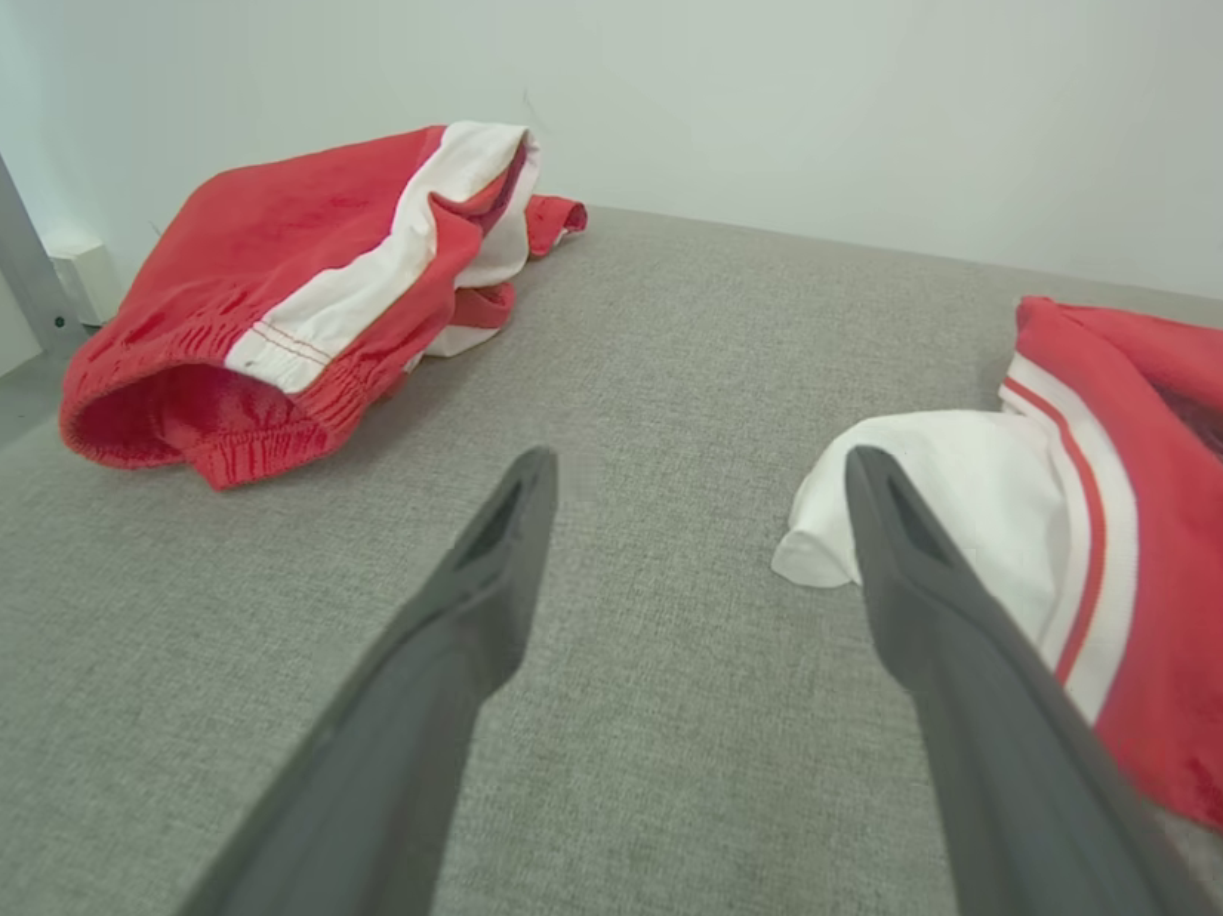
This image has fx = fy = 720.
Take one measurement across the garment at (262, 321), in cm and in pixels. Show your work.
Real size ≈ 20.2 cm
Endpoints: (80, 454), (526, 130)
Apparent size = √((526 - 80)² + (454 - 130)²) = 551 px
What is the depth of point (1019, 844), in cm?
6.0
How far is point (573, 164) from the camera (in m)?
0.648
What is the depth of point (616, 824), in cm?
17.1
